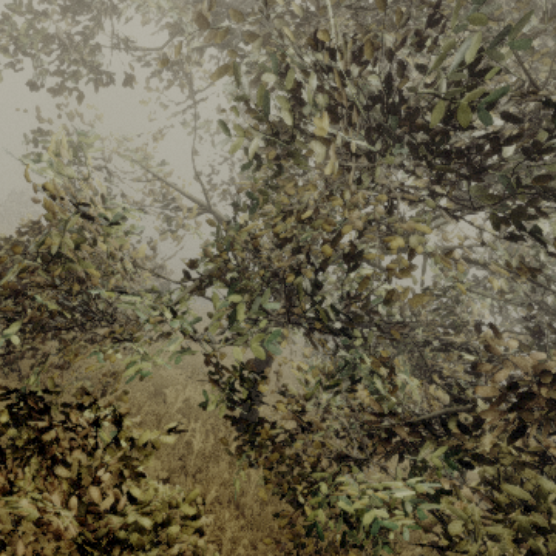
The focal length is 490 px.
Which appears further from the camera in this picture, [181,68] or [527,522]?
[181,68]

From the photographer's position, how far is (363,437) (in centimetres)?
470

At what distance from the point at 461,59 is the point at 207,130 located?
30.9 ft

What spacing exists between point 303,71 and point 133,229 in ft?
10.1

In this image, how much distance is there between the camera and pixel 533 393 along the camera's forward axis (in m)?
3.74

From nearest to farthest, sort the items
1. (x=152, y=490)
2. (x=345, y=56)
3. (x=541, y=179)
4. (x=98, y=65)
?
1. (x=152, y=490)
2. (x=345, y=56)
3. (x=541, y=179)
4. (x=98, y=65)

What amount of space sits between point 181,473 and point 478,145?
19.4 ft

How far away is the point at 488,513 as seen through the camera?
5282 millimetres

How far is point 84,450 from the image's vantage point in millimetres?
2614

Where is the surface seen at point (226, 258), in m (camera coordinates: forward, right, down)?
(5.23, -0.59, -0.19)

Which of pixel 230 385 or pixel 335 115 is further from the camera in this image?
pixel 230 385

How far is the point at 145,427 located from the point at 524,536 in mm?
5359

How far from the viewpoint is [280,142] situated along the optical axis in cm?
398

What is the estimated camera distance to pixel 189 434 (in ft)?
24.6

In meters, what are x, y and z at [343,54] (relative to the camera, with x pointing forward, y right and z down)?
(3.30, 0.38, -1.40)

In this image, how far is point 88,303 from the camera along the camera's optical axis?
4.61 meters

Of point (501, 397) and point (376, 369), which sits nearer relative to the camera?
point (501, 397)

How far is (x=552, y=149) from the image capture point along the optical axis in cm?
340

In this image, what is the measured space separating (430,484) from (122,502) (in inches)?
88.4

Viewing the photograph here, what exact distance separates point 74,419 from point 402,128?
3.19 metres

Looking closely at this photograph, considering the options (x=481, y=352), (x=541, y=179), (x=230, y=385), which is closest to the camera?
(x=541, y=179)

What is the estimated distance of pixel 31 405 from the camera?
94.4 inches

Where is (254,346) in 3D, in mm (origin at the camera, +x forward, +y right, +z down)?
(3978, -222, 563)
